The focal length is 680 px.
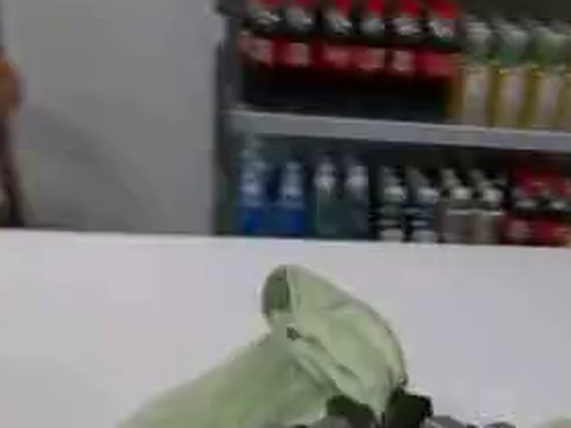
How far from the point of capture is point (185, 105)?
1907 mm

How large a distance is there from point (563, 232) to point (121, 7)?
4.077 ft

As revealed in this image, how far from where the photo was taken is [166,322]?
0.515m

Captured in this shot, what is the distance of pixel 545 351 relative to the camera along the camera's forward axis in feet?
1.625

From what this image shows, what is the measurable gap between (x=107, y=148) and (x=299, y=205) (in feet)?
2.586

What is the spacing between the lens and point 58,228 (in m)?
2.066

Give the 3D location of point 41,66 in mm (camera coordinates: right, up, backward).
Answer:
(-650, 394, -1882)

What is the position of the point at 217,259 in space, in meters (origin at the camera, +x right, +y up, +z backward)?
(-0.059, -0.041, -0.610)

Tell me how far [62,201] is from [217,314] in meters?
1.621

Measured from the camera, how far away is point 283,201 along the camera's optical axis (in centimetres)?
141.5

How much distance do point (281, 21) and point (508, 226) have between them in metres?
0.646

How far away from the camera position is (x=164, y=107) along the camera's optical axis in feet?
6.273

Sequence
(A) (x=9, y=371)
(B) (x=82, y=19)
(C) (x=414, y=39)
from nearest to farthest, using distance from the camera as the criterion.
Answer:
(A) (x=9, y=371) → (C) (x=414, y=39) → (B) (x=82, y=19)

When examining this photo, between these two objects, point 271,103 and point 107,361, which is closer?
point 107,361

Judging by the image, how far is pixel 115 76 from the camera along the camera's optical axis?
1.885m

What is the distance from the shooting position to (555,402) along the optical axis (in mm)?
437

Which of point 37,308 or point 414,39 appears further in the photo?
point 414,39

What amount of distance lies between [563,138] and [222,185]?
0.700 meters

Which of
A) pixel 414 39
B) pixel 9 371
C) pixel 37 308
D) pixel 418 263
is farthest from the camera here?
pixel 414 39

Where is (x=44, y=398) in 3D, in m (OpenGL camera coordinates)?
(-0.149, -0.115, -0.426)

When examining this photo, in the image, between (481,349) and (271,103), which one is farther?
(271,103)

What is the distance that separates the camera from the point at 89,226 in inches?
81.22

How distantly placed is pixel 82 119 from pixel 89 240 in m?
1.384
